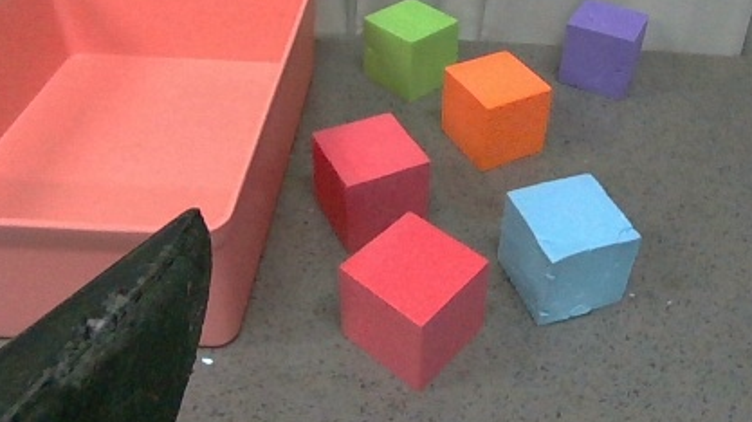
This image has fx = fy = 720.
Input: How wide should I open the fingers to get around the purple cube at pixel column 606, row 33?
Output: 6.4 centimeters.
